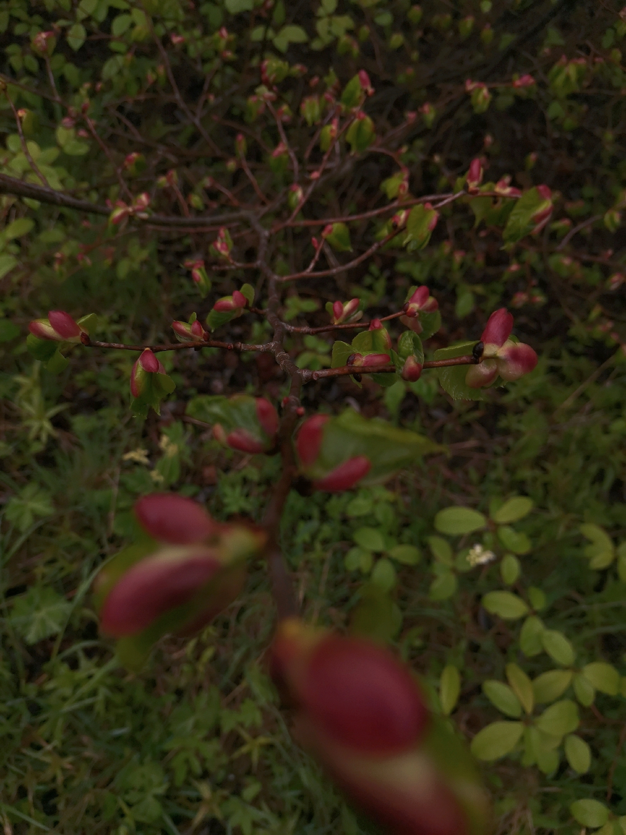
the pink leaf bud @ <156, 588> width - 7 mm
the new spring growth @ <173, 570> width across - 17 mm
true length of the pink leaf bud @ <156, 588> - 16 mm
